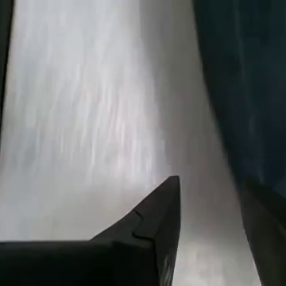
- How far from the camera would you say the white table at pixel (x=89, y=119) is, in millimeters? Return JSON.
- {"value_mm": 193}
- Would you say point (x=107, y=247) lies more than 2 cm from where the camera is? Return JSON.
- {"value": true}
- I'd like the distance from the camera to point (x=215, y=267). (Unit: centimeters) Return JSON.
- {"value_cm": 18.5}
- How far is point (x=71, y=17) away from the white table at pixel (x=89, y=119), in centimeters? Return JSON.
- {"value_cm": 8.2}
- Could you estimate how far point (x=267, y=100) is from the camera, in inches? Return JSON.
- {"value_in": 6.0}
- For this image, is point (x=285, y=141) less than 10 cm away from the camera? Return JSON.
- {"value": false}
